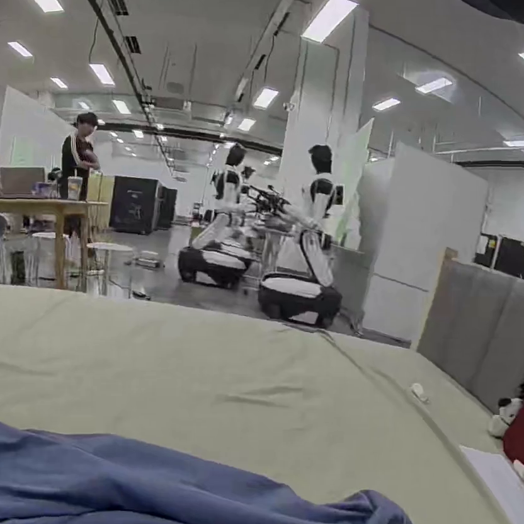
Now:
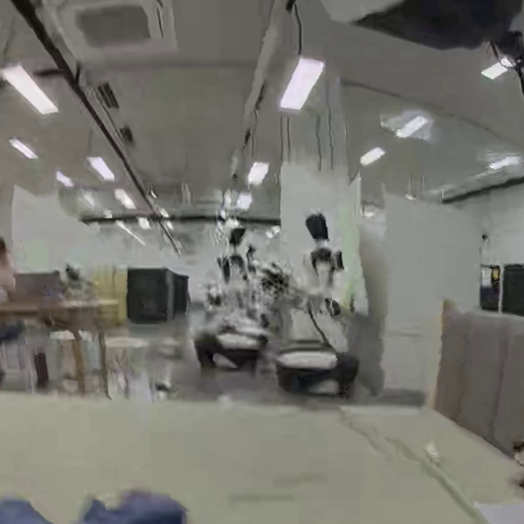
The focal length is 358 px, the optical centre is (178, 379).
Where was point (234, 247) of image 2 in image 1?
[231, 167]
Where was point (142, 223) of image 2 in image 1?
[135, 133]
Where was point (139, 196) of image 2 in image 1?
[137, 106]
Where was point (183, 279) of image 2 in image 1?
[172, 193]
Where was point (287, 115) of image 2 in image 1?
[307, 46]
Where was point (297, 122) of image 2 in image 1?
[316, 54]
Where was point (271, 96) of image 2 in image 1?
[293, 26]
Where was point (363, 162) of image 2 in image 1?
[376, 108]
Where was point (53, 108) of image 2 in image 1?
[58, 7]
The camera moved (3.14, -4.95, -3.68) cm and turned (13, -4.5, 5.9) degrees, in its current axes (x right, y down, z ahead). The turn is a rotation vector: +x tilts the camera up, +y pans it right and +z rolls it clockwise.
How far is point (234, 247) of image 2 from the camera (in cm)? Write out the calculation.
Match in image 1: (231, 167)
Lens distortion: too large to triangulate
Estimated depth ~ 363.8 cm
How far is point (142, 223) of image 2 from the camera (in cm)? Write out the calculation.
Match in image 1: (135, 133)
Lens distortion: too large to triangulate
Estimated depth ~ 771.3 cm
